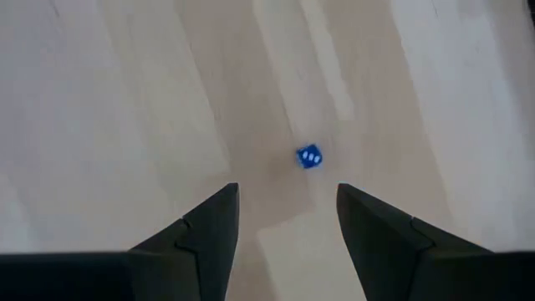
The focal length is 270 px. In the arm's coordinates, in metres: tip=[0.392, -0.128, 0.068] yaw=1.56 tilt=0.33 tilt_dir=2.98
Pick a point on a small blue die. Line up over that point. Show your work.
Small blue die: at (309, 154)
Going straight down, the gripper lands at: (275, 172)
Error right in the picture ≈ 0.023 m
Error up in the picture ≈ 0.013 m
Picture right, in the arm's axes = (cos(yaw), sin(yaw)) = (cos(1.56), sin(1.56)) = (0.011, 1.000)
Picture up, in the arm's axes = (-sin(yaw), cos(yaw)) = (-1.000, 0.011)
Move = error right · picture right + error up · picture up = 0.023 · (0.011, 1.000) + 0.013 · (-1.000, 0.011) = (-0.013, 0.023) m
Goal = tip + move = (0.392, -0.128) + (-0.013, 0.023) = (0.379, -0.105) m
Distance to move = √((-0.013)² + 0.023²) = 0.026 m
Lined up already (within 0.02 m)? 0.026 ≥ 0.02, so no
